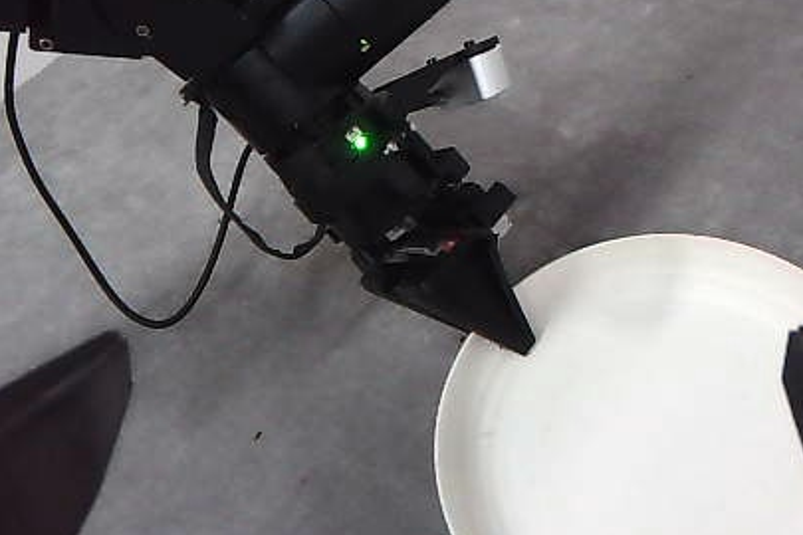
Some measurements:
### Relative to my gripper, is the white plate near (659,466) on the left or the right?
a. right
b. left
a. right

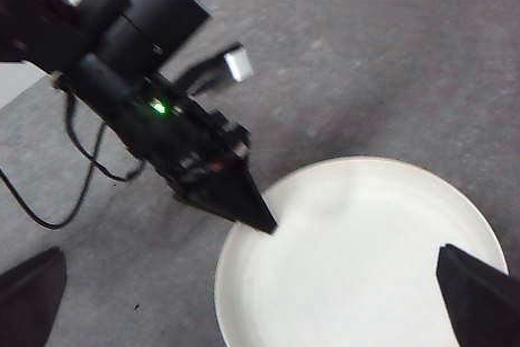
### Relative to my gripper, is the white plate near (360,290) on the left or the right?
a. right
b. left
a. right

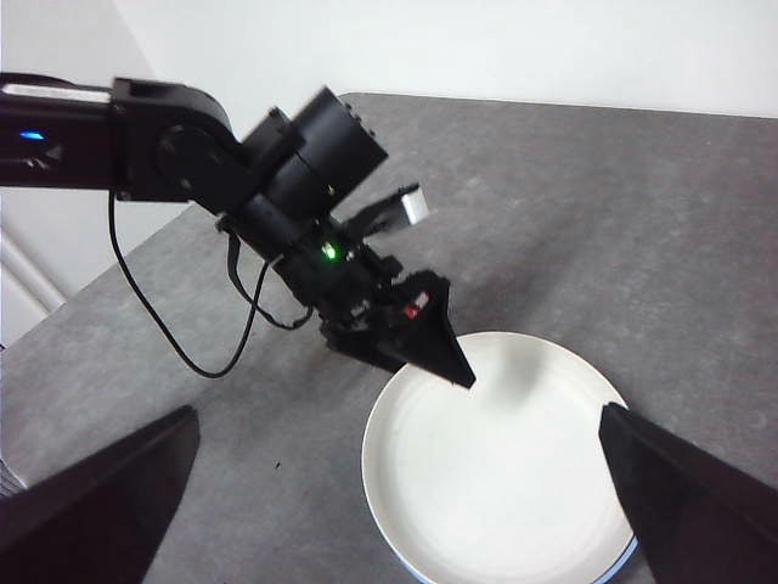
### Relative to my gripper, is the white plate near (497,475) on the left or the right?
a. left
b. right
b. right

